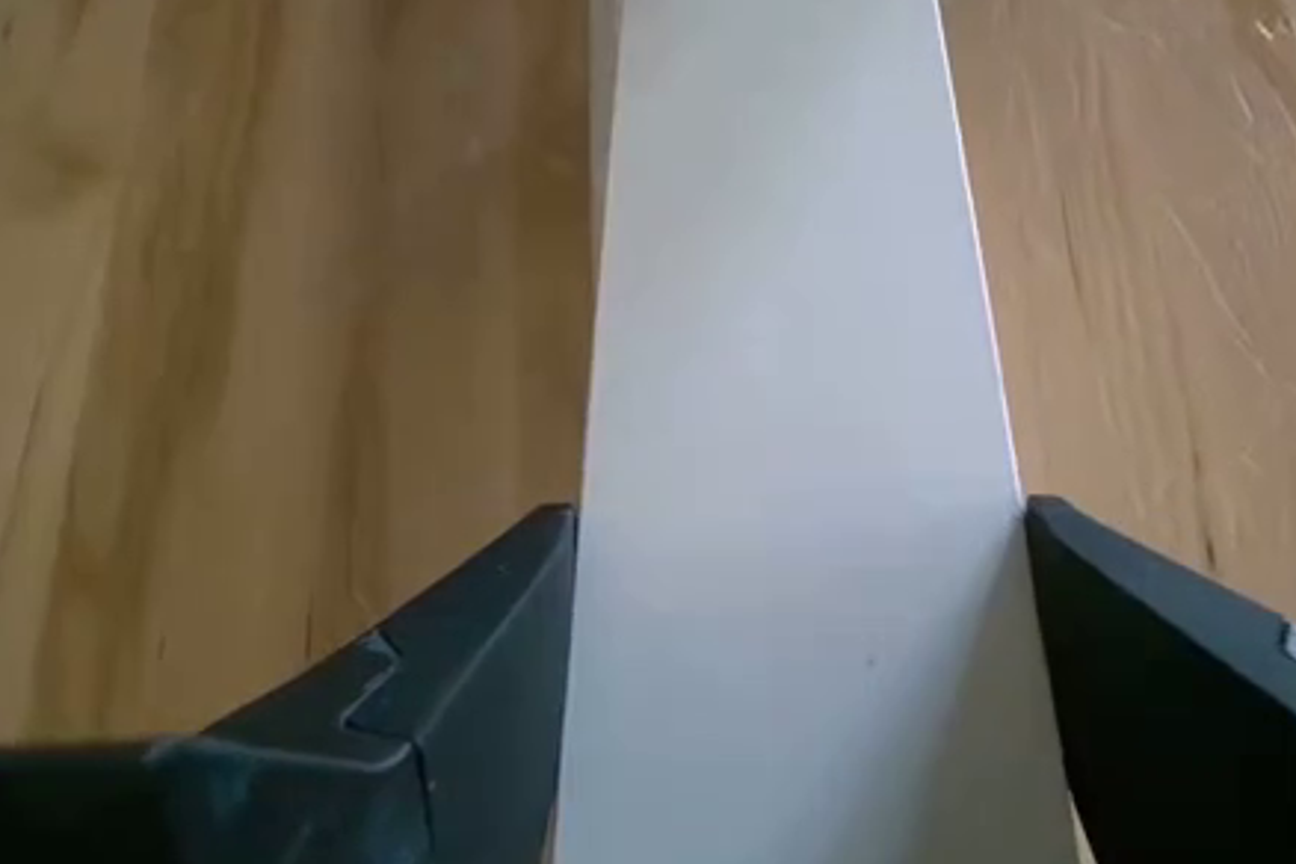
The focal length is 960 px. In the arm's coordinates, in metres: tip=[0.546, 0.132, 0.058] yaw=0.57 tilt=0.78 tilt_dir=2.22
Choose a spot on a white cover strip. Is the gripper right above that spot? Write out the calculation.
White cover strip: at (794, 300)
Where the gripper would land: (809, 553)
Error right in the image: about -0.001 m
Error up in the image: about 0.030 m
Image right, in the arm's axes = (cos(yaw), sin(yaw)) = (cos(0.57), sin(0.57)) = (0.842, 0.540)
Image up, in the arm's axes = (-sin(yaw), cos(yaw)) = (-0.540, 0.842)
Move = error right * image right + error up * image up = -0.001 * (0.842, 0.540) + 0.030 * (-0.540, 0.842) = (-0.017, 0.025) m
New position = tip + move = (0.546, 0.132) + (-0.017, 0.025) = (0.529, 0.157) m
Distance to move = sqrt((-0.017)^2 + 0.025^2) = 0.030 m
Lined up (within 0.02 m)? 0.030 >= 0.02, so no
